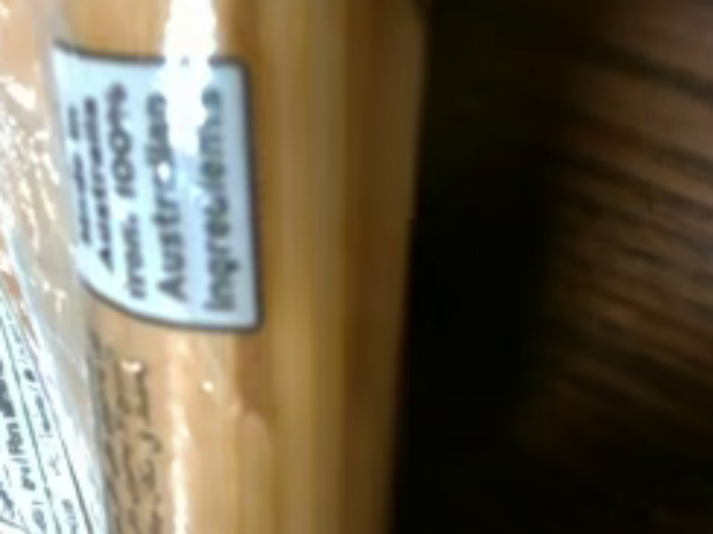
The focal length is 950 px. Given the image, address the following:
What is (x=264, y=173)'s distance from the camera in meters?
0.050

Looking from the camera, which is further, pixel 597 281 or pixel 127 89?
pixel 597 281

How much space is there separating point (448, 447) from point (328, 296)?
0.046 metres

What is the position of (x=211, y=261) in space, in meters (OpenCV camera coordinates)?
(-0.008, 0.000, 0.051)

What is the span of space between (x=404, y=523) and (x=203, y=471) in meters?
0.053

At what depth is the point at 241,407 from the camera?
5.3cm

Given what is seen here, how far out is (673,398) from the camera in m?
0.077

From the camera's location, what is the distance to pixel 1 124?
10.6cm

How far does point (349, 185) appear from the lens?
52 mm

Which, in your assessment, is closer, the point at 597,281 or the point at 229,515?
the point at 229,515

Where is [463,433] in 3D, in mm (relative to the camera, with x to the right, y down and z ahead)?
(10, 16, 93)

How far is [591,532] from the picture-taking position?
8.7cm

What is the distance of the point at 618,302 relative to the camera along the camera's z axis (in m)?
0.077

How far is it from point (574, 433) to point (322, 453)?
0.116ft

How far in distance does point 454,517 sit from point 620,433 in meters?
0.024

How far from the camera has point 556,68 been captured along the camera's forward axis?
73 millimetres

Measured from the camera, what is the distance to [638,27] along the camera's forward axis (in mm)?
68

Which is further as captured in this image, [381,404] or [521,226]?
[521,226]

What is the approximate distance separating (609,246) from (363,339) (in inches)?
1.10

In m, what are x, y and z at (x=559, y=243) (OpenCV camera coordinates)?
(0.016, -0.002, 0.078)

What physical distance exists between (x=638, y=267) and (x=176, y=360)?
0.038 meters
